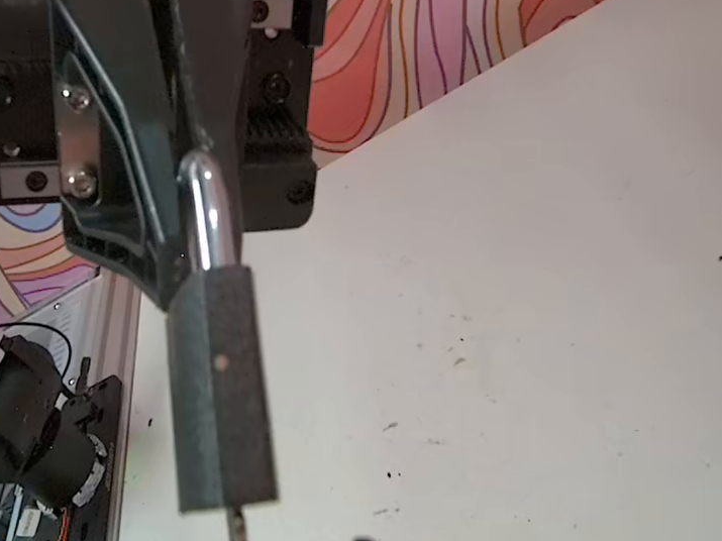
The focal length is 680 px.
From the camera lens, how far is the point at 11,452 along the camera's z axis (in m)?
0.485

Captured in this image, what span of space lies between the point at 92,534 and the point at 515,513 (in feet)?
1.066

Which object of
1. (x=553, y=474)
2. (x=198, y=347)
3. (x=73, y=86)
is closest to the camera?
(x=198, y=347)

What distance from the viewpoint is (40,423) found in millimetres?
514

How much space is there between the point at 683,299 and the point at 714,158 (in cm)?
11.8

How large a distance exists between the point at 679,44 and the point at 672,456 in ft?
1.171

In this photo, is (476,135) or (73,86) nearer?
(73,86)

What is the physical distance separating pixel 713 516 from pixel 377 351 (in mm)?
229

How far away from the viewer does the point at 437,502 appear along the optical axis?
17.42 inches

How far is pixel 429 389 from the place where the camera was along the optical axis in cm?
49.7

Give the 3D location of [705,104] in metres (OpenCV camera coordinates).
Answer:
(0.251, -0.121, 0.556)

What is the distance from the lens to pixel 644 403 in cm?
43.0

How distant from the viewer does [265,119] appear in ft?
0.643

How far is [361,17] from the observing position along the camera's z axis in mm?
723

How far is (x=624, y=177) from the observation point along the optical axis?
1.794 feet

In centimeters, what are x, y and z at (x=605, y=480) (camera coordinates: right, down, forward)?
(12.6, 10.4, 41.2)

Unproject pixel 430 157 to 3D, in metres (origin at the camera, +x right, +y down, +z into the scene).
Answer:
(0.060, -0.103, 0.667)

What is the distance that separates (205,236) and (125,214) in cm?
6.6

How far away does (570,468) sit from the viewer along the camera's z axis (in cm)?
42.4

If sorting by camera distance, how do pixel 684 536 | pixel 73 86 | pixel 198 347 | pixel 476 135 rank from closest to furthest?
pixel 198 347 < pixel 73 86 < pixel 684 536 < pixel 476 135

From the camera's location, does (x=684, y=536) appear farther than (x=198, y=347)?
Yes

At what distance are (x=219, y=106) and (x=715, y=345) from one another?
0.388 m

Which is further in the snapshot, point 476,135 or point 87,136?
point 476,135
